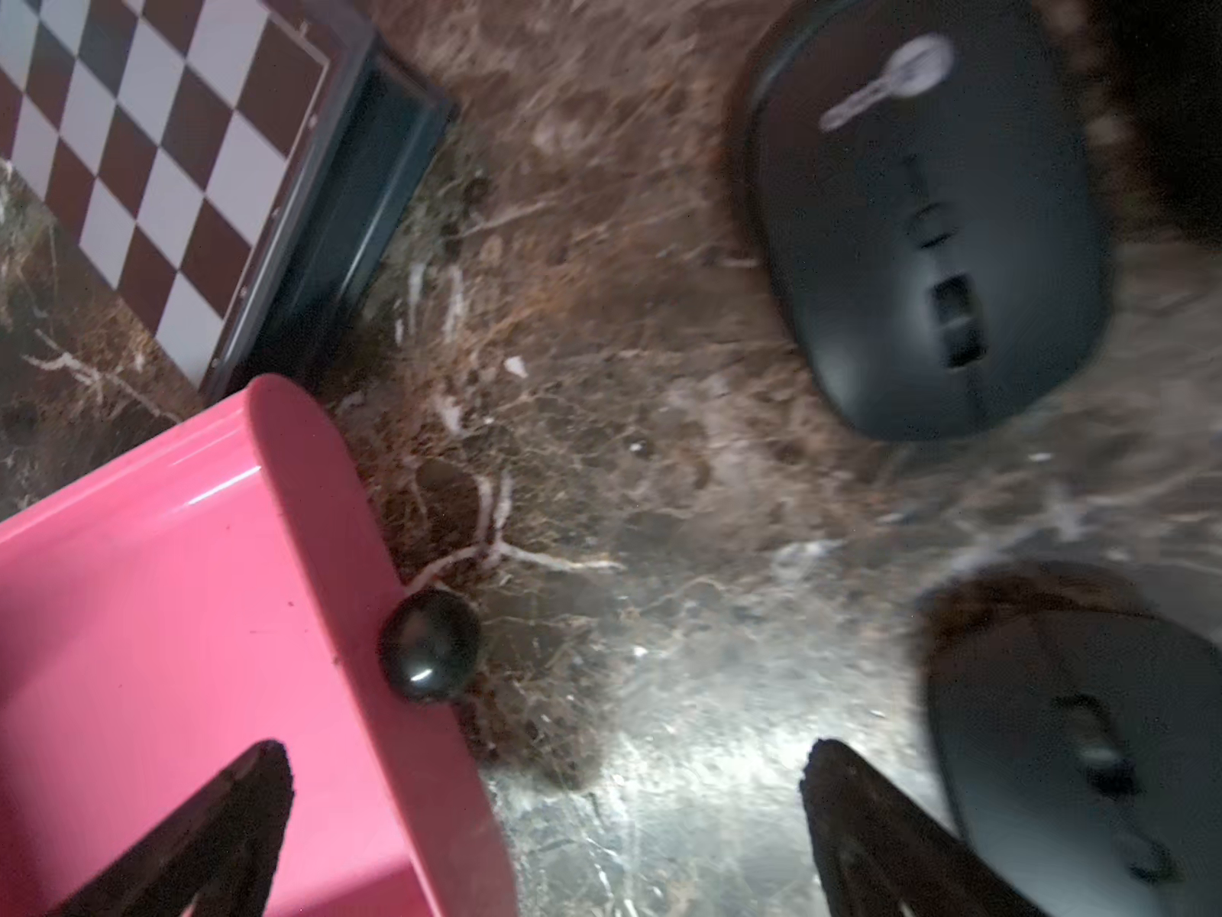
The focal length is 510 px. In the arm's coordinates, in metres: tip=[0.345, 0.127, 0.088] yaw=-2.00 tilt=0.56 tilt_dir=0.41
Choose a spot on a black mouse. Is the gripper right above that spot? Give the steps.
Black mouse: pixel (923, 218)
Spot straight below the gripper: (647, 619)
Gap right in the image ≈ 0.060 m
Gap up in the image ≈ 0.098 m
Image right, in the arm's axes = (cos(yaw), sin(yaw)) = (cos(-2.00), sin(-2.00)) = (-0.416, -0.909)
Image up, in the arm's axes = (-sin(yaw), cos(yaw)) = (0.909, -0.416)
Move = gap right * image right + gap up * image up = 0.060 * (-0.416, -0.909) + 0.098 * (0.909, -0.416) = (0.064, -0.095) m
Target = tip + move = (0.345, 0.127) + (0.064, -0.095) = (0.409, 0.032) m
Distance to move = sqrt(0.064^2 + (-0.095)^2) = 0.115 m
Lined up (within 0.02 m)? 0.115 >= 0.02, so no
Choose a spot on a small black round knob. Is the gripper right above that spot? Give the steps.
Small black round knob: pixel (429, 635)
Spot straight below the gripper: (647, 619)
Gap right in the image ≈ -0.052 m
Gap up in the image ≈ 0.003 m
Image right, in the arm's axes = (cos(yaw), sin(yaw)) = (cos(-2.00), sin(-2.00)) = (-0.416, -0.909)
Image up, in the arm's axes = (-sin(yaw), cos(yaw)) = (0.909, -0.416)
Move = gap right * image right + gap up * image up = -0.052 * (-0.416, -0.909) + 0.003 * (0.909, -0.416) = (0.024, 0.046) m
Target = tip + move = (0.345, 0.127) + (0.024, 0.046) = (0.369, 0.173) m
Distance to move = sqrt(0.024^2 + 0.046^2) = 0.052 m
Lined up (within 0.02 m)? 0.052 >= 0.02, so no
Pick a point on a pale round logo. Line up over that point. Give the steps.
Pale round logo: pixel (923, 59)
Spot straight below the gripper: (647, 619)
Gap right in the image ≈ 0.058 m
Gap up in the image ≈ 0.124 m
Image right, in the arm's axes = (cos(yaw), sin(yaw)) = (cos(-2.00), sin(-2.00)) = (-0.416, -0.909)
Image up, in the arm's axes = (-sin(yaw), cos(yaw)) = (0.909, -0.416)
Move = gap right * image right + gap up * image up = 0.058 * (-0.416, -0.909) + 0.124 * (0.909, -0.416) = (0.089, -0.104) m
Target = tip + move = (0.345, 0.127) + (0.089, -0.104) = (0.434, 0.023) m
Distance to move = sqrt(0.089^2 + (-0.104)^2) = 0.137 m
Lined up before the move (within 0.02 m)? 0.137 >= 0.02, so no
